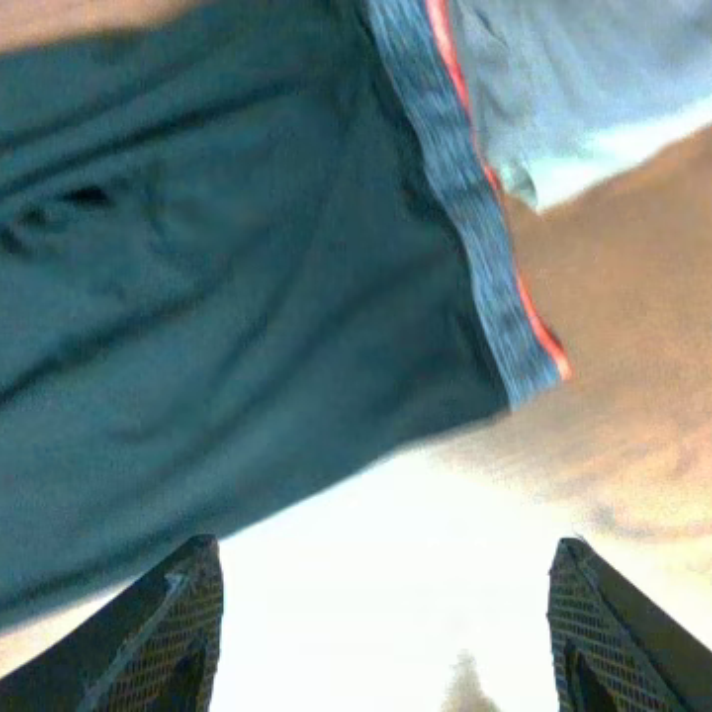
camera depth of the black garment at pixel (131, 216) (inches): 15
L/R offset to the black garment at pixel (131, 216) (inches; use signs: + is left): 6
